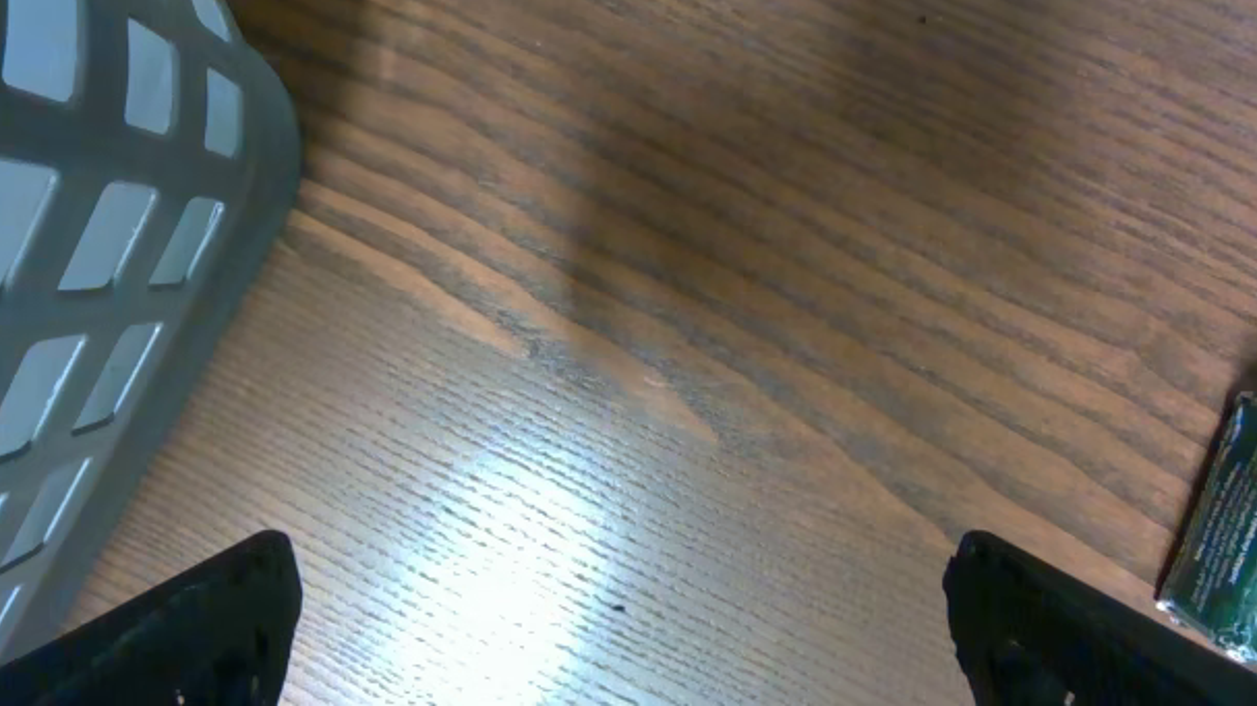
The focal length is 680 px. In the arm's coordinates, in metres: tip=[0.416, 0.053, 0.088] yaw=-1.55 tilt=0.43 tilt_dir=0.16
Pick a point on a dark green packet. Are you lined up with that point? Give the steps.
Dark green packet: pixel (1216, 595)
Going straight down, the gripper lands at: (635, 441)
Gap right in the picture ≈ 0.151 m
Gap up in the picture ≈ -0.033 m
Picture right, in the arm's axes = (cos(yaw), sin(yaw)) = (cos(-1.55), sin(-1.55)) = (0.021, -1.000)
Picture up, in the arm's axes = (-sin(yaw), cos(yaw)) = (1.000, 0.021)
Move = gap right × picture right + gap up × picture up = 0.151 × (0.021, -1.000) + (-0.033) × (1.000, 0.021) = (-0.030, -0.152) m
Goal = tip + move = (0.416, 0.053) + (-0.030, -0.152) = (0.386, -0.099) m
Distance to move = √((-0.030)² + (-0.152)²) = 0.155 m
Lined up (within 0.02 m)? 0.155 ≥ 0.02, so no
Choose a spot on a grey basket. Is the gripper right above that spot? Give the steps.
Grey basket: pixel (125, 127)
Going straight down, the gripper lands at: (635, 441)
Gap right in the picture ≈ -0.090 m
Gap up in the picture ≈ 0.069 m
Picture right, in the arm's axes = (cos(yaw), sin(yaw)) = (cos(-1.55), sin(-1.55)) = (0.021, -1.000)
Picture up, in the arm's axes = (-sin(yaw), cos(yaw)) = (1.000, 0.021)
Move = gap right × picture right + gap up × picture up = -0.090 × (0.021, -1.000) + 0.069 × (1.000, 0.021) = (0.067, 0.091) m
Goal = tip + move = (0.416, 0.053) + (0.067, 0.091) = (0.483, 0.144) m
Distance to move = √(0.067² + 0.091²) = 0.113 m
Lined up (within 0.02 m)? 0.113 ≥ 0.02, so no
